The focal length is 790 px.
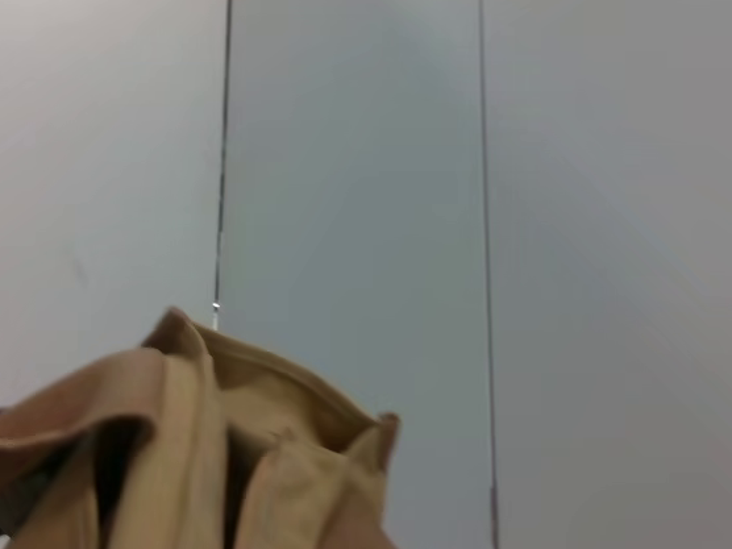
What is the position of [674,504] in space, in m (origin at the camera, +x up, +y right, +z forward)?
(-0.147, 0.197, 0.510)

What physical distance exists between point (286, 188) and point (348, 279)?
14.4cm

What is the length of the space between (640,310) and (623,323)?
1.5cm

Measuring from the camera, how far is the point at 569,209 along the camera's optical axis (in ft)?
1.995

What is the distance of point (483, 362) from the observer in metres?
0.629

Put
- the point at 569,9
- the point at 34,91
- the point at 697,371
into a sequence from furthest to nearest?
the point at 34,91
the point at 569,9
the point at 697,371

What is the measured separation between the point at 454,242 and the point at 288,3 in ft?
1.281

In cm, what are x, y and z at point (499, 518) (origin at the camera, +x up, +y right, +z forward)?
(-18.0, 9.9, 59.1)

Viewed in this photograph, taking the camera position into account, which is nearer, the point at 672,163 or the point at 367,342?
the point at 672,163

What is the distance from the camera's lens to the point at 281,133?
860 millimetres

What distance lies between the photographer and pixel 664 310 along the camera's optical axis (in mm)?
542

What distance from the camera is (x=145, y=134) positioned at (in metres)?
0.860

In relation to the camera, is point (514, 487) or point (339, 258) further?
point (339, 258)

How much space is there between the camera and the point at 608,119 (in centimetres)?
60.3

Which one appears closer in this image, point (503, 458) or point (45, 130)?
point (503, 458)

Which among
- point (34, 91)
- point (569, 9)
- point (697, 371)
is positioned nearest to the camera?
point (697, 371)

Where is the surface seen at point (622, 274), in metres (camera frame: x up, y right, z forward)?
(0.000, 0.183, 0.568)

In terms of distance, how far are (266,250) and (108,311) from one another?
16.7 centimetres

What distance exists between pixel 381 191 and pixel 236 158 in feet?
0.758

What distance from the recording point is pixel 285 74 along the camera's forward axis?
0.875 meters

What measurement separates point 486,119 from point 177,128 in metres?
0.372

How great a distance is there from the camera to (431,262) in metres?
0.687

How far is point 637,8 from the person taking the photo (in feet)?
1.992
